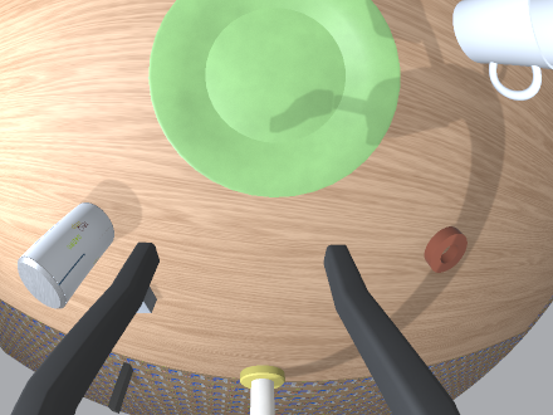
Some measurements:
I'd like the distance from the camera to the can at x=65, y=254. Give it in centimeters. 17.8 cm
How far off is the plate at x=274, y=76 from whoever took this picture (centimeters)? 20.1 cm
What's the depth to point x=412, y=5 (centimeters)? 16.9 cm
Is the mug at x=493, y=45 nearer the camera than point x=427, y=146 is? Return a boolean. true
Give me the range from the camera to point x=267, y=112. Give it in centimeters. 21.5 cm
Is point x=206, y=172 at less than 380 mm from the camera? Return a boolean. true
